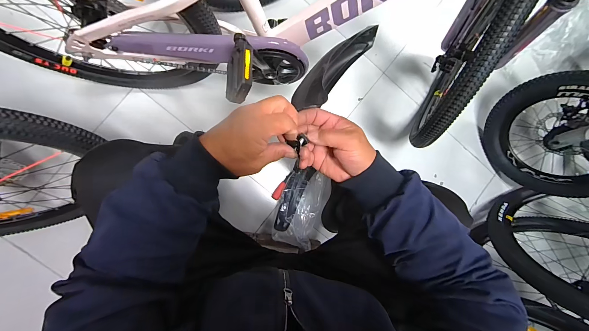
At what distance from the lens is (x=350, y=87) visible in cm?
90.5

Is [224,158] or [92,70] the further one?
[92,70]

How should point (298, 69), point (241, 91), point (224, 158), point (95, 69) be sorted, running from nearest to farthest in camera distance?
1. point (224, 158)
2. point (241, 91)
3. point (298, 69)
4. point (95, 69)

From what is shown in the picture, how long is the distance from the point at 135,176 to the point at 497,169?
1131 millimetres

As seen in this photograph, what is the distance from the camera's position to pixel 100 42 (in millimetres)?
536

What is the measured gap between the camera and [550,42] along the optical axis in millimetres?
971

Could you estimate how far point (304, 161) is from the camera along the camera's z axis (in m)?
0.360

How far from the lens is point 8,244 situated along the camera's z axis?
806mm

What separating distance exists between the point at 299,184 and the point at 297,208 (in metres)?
0.079

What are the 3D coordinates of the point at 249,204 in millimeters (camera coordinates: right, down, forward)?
(-152, 133, 876)

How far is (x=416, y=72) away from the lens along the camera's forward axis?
0.958 m

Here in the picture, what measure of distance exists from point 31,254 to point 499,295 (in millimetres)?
1233

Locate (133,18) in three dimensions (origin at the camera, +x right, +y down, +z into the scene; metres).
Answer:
(-0.285, -0.262, 0.460)

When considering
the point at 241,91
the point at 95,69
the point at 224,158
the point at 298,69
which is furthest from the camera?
the point at 95,69

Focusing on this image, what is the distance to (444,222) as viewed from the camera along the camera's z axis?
0.356 m

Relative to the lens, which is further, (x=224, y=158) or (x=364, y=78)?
(x=364, y=78)

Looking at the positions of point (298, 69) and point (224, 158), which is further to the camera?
point (298, 69)

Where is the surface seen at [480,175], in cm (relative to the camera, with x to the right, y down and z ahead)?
(68.9, 3.5, 95.9)

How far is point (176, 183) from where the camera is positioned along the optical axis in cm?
30.6

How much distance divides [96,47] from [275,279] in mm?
593

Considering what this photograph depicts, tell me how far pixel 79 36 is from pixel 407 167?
0.962 metres

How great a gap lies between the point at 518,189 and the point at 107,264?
3.880 feet

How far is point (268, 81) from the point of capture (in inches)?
25.95
